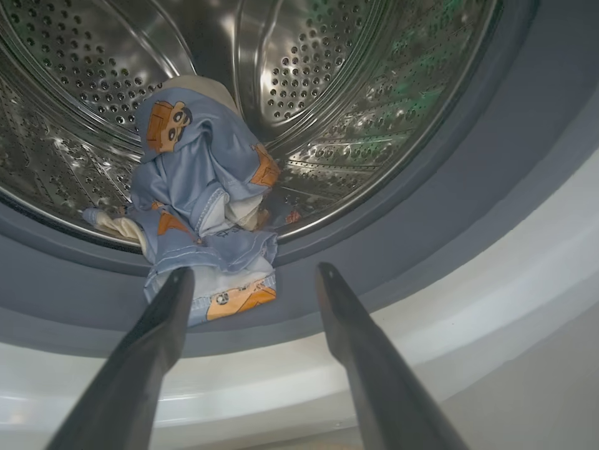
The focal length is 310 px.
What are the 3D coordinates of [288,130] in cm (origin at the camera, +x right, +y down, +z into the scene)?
(-1.9, -15.3, 49.7)

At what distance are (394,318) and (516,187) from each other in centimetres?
11.1

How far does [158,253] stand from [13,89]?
33.8 cm

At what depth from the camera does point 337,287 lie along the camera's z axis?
0.092 m

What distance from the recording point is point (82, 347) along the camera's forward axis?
0.515 ft

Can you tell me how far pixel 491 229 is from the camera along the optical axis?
16.3cm

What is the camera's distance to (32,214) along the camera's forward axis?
0.184 metres

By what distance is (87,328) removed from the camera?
0.155 m

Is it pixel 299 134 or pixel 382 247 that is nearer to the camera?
pixel 382 247

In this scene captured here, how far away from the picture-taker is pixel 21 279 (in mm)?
149

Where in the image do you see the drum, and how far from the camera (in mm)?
(338, 75), 460 mm

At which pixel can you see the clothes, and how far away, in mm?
[201, 188], 224 mm

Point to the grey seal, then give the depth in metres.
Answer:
(425,212), 0.190 metres

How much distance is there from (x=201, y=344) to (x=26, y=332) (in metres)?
0.090

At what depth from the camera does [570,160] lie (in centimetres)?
14.0

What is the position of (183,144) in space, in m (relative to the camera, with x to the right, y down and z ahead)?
(-0.085, -0.060, 0.217)

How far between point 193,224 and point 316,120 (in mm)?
334

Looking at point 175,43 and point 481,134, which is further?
point 175,43

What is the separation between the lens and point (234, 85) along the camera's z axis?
41.5 centimetres

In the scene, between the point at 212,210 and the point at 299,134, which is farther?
the point at 299,134
